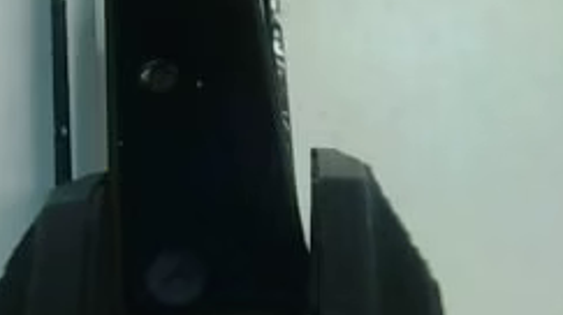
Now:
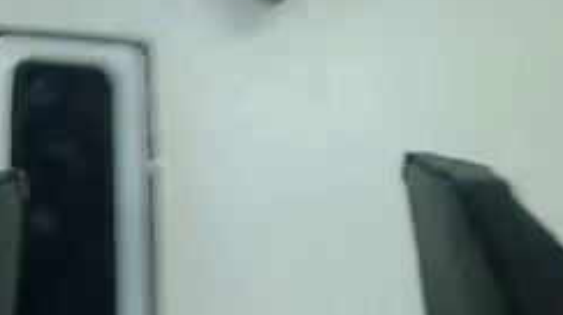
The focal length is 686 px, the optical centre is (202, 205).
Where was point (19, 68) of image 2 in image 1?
out of view
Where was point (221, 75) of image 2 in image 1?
out of view
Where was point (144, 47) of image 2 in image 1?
out of view
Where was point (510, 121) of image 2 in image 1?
out of view
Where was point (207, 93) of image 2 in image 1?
out of view
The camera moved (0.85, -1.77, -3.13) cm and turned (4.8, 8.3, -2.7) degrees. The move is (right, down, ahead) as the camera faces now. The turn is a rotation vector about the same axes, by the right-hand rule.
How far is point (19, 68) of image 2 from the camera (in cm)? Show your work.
In image 1: out of view, so can't triangulate
Estimated depth ≈ 18.5 cm
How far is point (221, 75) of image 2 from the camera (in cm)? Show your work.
In image 1: out of view, so can't triangulate
Estimated depth ≈ 22.6 cm
